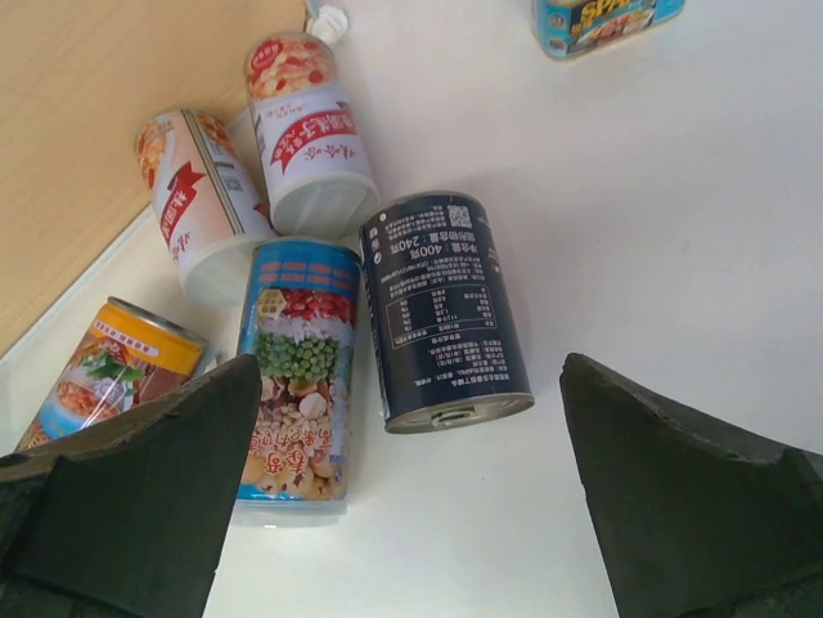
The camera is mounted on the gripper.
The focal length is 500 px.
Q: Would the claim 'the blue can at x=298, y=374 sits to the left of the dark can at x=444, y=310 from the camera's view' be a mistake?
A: no
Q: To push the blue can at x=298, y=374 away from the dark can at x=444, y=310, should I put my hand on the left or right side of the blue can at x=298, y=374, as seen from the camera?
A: right
